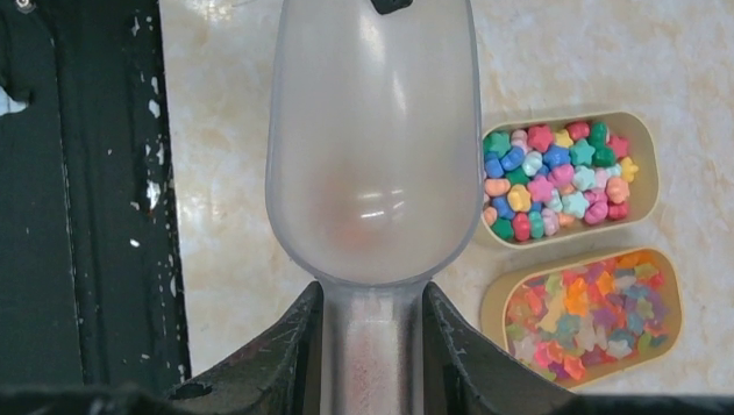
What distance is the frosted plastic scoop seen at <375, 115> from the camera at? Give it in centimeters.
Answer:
About 12.4 centimeters.
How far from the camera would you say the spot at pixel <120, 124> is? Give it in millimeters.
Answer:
About 355 millimeters.
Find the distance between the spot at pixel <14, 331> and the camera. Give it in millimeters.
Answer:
About 323 millimeters.
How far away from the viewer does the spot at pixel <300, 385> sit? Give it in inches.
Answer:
About 3.1 inches.
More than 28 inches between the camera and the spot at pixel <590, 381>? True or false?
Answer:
False.
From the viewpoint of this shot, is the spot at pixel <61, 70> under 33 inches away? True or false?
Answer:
True.
